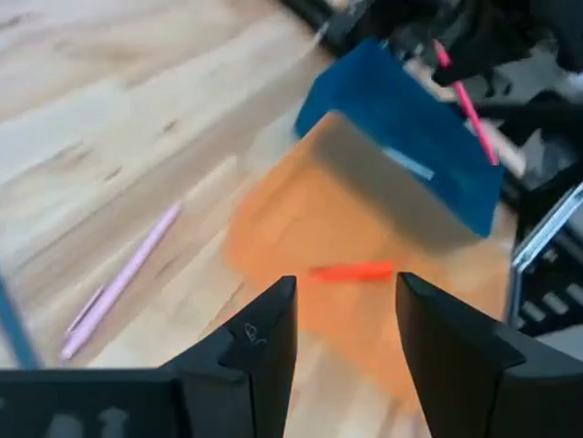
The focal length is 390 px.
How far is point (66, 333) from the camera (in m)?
0.25
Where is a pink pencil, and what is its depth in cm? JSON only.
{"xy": [446, 59], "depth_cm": 38.7}
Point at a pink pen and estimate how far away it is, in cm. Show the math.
Pixel: (106, 296)
Edges: (61, 357), (168, 209)
Size in pixels = √((168 - 61)² + (357 - 209)²) = 183 px
Real size ≈ 13.2 cm
Depth = focal length × real size / size in pixels = 390 × 13.2 / 183 = 28.1 cm
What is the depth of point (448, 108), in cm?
55.8
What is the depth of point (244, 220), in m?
0.36
